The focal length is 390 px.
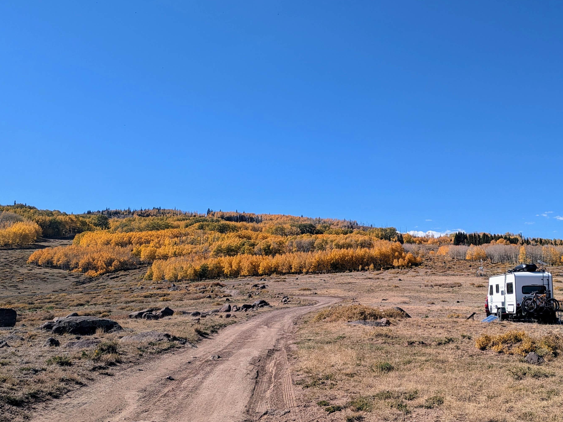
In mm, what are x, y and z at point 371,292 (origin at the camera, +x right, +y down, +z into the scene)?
(17513, 15880, 73779)

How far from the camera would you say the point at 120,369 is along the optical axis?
1706 cm

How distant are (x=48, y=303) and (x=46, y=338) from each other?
54462 millimetres

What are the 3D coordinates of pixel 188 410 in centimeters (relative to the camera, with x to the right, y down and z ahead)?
(-264, 590, 1205)

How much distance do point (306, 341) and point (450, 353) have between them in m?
9.21

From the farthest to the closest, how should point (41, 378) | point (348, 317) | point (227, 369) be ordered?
point (348, 317) → point (227, 369) → point (41, 378)

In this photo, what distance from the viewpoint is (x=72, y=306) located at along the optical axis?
61706 mm

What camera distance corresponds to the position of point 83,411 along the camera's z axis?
12124 mm

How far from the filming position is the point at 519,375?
12931mm

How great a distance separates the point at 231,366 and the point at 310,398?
6.34 m

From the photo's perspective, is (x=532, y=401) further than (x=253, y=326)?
No

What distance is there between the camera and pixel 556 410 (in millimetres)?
9287

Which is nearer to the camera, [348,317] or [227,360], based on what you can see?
[227,360]

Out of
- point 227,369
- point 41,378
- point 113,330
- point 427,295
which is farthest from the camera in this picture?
point 427,295

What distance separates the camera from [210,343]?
24875mm

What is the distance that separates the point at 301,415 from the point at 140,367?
366 inches

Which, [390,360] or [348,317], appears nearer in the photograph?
[390,360]

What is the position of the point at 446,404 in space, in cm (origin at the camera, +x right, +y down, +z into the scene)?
(465, 547, 1046)

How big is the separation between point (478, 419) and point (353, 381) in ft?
17.8

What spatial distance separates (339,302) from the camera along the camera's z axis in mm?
57208

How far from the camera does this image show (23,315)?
46.1m

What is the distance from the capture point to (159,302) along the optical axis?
63.9 metres

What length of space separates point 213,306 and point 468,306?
30.0 meters
